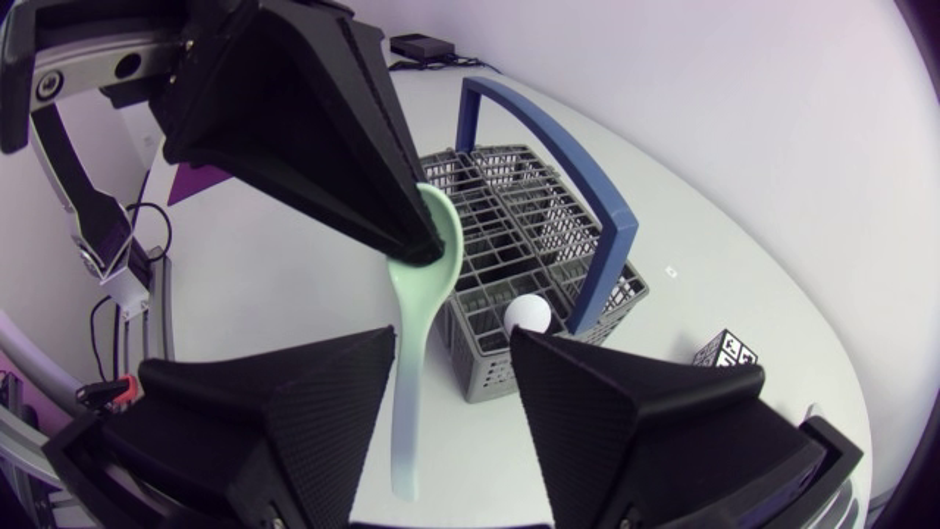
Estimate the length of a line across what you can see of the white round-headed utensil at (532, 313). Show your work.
True size ≈ 2.7 cm
Opposite edges: (504, 317), (550, 311)
Size in the image = √((550 - 504)² + (317 - 311)²) = 46 px
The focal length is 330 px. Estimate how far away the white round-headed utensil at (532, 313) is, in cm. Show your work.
Distance from the camera = focal length × true size / size in the image = 330 × 2.7 / 46 = 19.4 cm
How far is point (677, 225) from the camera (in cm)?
46.0
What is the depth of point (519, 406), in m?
0.282
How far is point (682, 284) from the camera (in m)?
0.381
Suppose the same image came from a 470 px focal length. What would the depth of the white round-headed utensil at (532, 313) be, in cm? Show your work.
Distance from the camera = focal length × true size / size in the image = 470 × 2.7 / 46 = 27.6 cm
